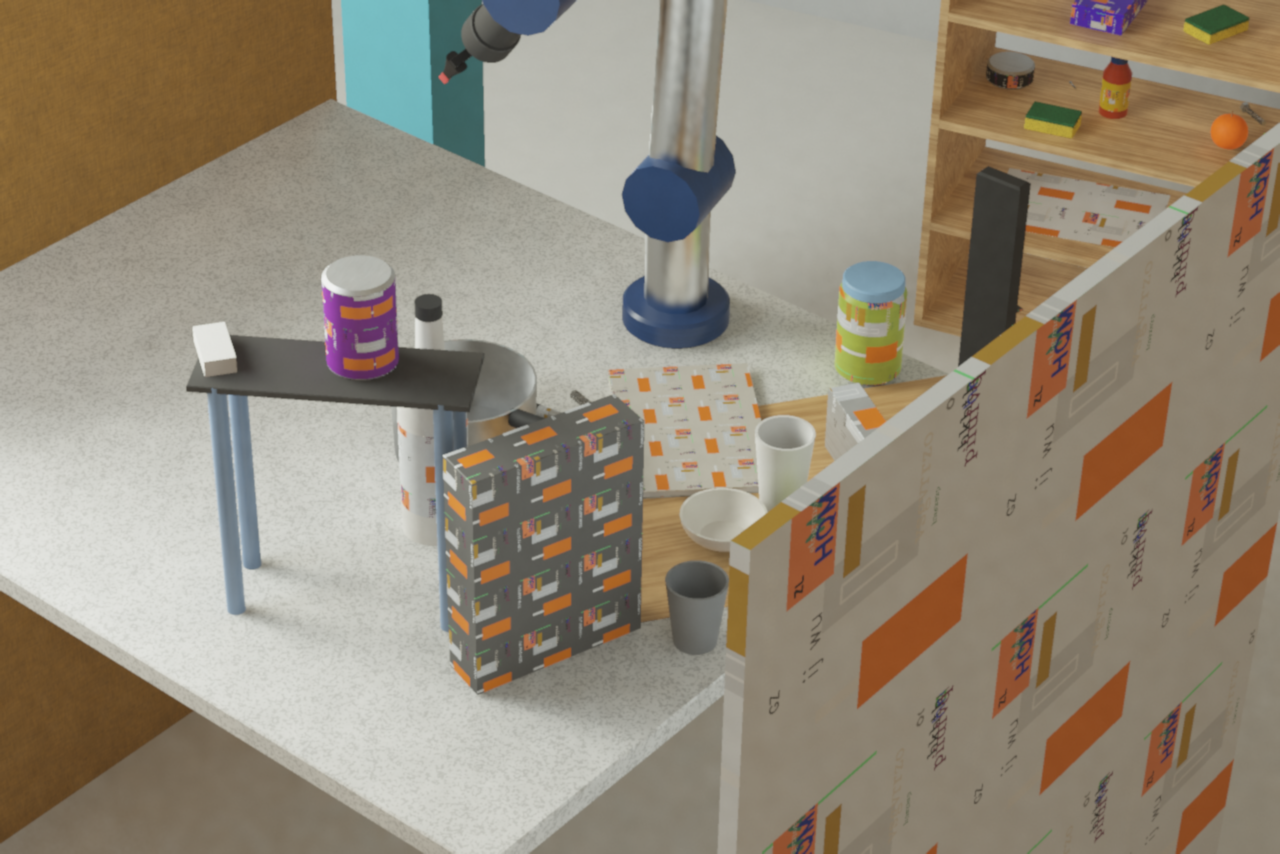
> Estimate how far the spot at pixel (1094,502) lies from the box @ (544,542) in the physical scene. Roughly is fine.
The 3D distance between the box @ (544,542) and the spot at pixel (1094,502) comes to 0.6m.
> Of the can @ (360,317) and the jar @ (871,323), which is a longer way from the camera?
Comparing the jar @ (871,323) and the can @ (360,317), the more distant object is the jar.
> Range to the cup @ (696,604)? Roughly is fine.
In this image, the depth of the cup @ (696,604) is roughly 2.9m.
